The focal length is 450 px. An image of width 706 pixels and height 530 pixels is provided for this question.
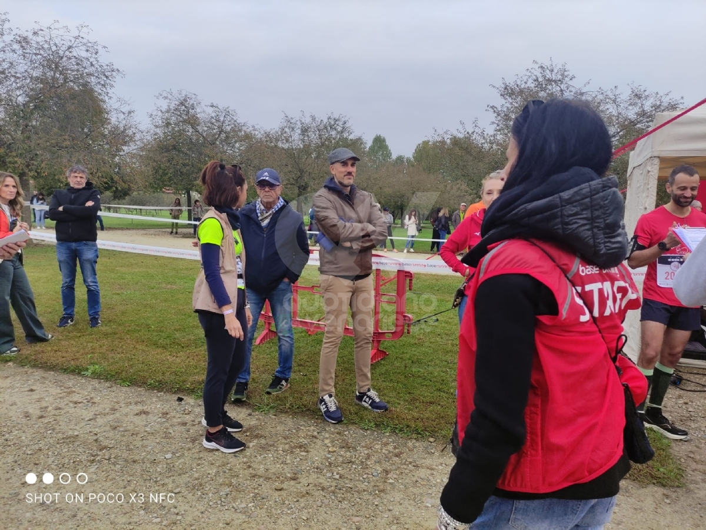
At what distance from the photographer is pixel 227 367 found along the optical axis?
3236 mm

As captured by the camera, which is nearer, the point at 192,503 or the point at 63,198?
the point at 192,503

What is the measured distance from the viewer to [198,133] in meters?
22.0

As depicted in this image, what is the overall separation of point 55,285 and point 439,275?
8812 mm

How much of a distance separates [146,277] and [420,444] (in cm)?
864

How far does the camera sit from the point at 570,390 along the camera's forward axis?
117 cm

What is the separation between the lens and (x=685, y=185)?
374 cm

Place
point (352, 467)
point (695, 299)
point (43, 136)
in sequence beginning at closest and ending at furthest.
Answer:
1. point (695, 299)
2. point (352, 467)
3. point (43, 136)

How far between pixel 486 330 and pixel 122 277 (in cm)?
1061

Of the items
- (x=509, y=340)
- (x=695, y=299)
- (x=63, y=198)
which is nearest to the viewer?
(x=509, y=340)

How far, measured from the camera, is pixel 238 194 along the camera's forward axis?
3201 millimetres

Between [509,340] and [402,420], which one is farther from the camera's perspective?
[402,420]

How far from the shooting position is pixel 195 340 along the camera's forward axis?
5766 millimetres

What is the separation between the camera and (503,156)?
17.0 metres

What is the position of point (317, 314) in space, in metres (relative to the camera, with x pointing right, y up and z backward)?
(-0.55, -0.77, -7.02)

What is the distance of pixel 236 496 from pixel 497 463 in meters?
2.24

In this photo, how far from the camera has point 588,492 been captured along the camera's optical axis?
1.22m

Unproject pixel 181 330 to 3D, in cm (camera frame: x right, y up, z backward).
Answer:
(-232, -89, -617)

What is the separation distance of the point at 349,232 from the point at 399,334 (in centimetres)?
184

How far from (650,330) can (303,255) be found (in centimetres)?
307

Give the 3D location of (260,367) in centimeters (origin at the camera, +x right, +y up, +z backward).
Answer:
(-100, -111, -496)

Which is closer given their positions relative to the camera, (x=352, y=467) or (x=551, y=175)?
(x=551, y=175)

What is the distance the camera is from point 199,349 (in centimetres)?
543
